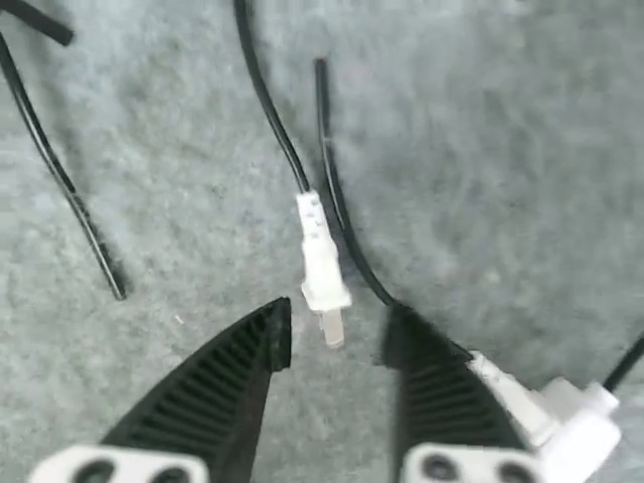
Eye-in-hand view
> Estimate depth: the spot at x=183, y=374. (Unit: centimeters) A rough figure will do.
10
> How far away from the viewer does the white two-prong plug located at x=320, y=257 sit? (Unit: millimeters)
155
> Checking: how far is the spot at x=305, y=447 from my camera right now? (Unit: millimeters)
207
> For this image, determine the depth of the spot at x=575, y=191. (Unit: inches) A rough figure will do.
6
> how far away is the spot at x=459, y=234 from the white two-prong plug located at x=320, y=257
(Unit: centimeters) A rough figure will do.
5
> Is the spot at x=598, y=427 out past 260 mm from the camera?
No.
